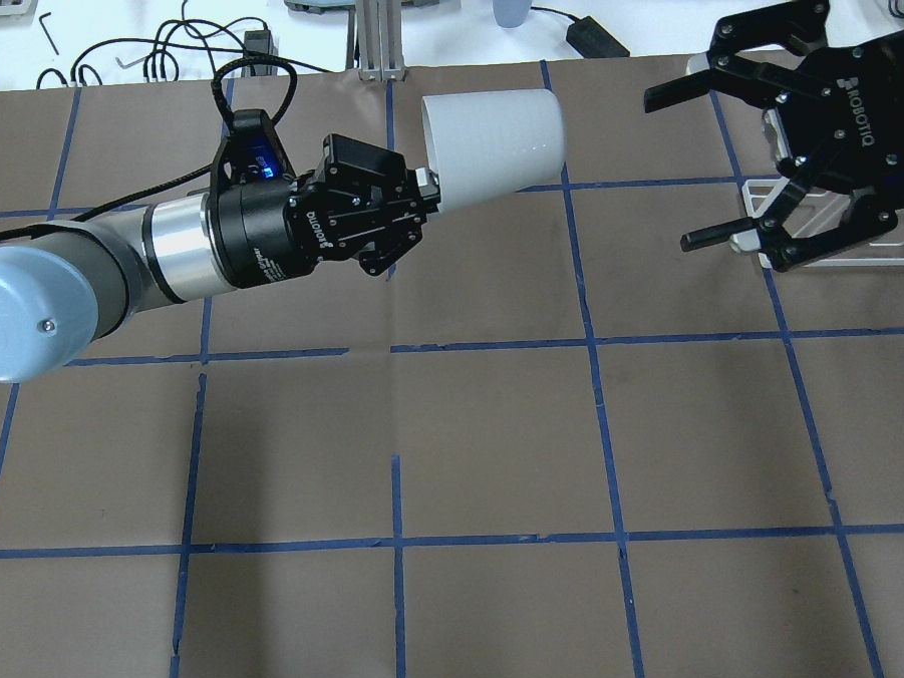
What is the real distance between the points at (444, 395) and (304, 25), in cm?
76.9
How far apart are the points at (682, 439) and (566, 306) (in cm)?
21.4
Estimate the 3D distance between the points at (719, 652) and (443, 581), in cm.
28.9
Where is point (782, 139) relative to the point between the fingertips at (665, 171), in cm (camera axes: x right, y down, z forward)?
5.5, -1.0, -2.7
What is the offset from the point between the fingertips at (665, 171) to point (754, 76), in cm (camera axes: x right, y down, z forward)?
4.0, -4.7, -2.5
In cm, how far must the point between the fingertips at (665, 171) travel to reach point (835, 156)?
8.6
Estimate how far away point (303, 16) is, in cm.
123.7
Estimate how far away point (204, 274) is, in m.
0.50
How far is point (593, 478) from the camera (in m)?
0.80
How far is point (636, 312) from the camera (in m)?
0.89
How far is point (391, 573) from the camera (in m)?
0.77
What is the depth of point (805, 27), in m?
0.40
